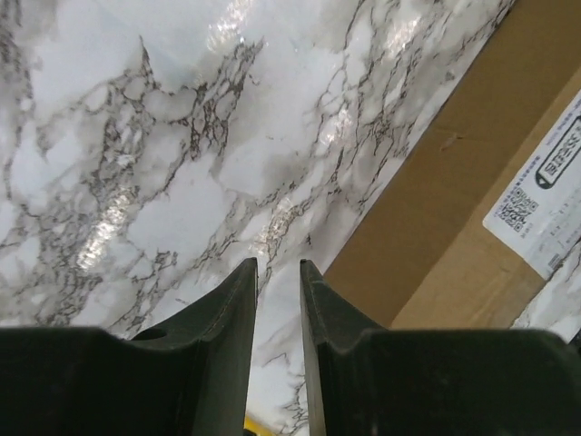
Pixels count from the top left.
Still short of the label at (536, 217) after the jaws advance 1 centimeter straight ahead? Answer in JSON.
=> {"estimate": true}
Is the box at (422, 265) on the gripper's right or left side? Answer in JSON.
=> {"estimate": "right"}
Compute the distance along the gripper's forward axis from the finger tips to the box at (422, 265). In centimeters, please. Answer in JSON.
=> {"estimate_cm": 1.2}
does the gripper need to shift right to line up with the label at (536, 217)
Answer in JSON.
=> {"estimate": true}
